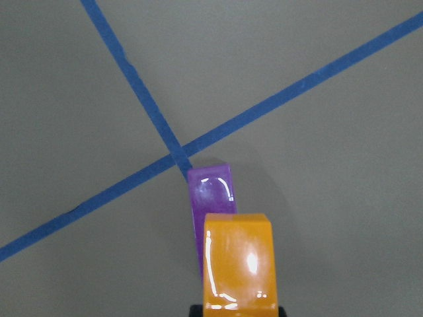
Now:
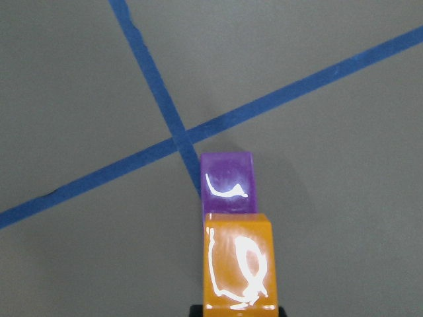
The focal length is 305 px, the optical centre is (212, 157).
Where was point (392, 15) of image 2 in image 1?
[346, 33]
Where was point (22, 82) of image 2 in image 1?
[40, 119]
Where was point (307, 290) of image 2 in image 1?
[296, 271]
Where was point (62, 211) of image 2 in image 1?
[84, 224]
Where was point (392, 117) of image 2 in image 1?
[354, 119]
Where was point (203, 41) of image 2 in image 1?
[189, 71]
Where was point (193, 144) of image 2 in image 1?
[189, 158]
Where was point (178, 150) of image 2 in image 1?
[176, 164]
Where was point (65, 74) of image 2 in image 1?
[75, 109]
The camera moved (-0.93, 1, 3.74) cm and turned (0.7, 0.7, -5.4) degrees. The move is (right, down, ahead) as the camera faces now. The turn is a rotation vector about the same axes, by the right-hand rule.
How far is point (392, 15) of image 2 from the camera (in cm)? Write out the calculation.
Same point in image 1: (346, 33)
Lens distortion: small
With the camera's turn undone = (346, 33) rotated by (-0.7, -0.7, 5.4) degrees = (352, 51)
Parallax in x = 352 - 392 = -40 px
Pixels from centre = 352 - 212 = 140 px
Depth = (focal length × move right - pixels from centre × move ahead) / parallax = (305 × (-0.93) - 140 × 3.74) / (-40) = (-283.65 - 523.6) / (-40) = -807.25 / (-40) = 20.2 cm
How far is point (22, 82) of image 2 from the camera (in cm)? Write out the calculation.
Same point in image 1: (40, 119)
Lens distortion: small
With the camera's turn undone = (40, 119) rotated by (-0.7, -0.7, 5.4) degrees = (40, 106)
Parallax in y = 106 - 82 = 24 px
Pixels from centre = 106 - 157 = -51 px
Depth = (focal length × move down - pixels from centre × move ahead) / parallax = (305 × 1 - (-51) × 3.74) / 24 = (305 - (-190.74)) / 24 = 495.74 / 24 = 20.7 cm
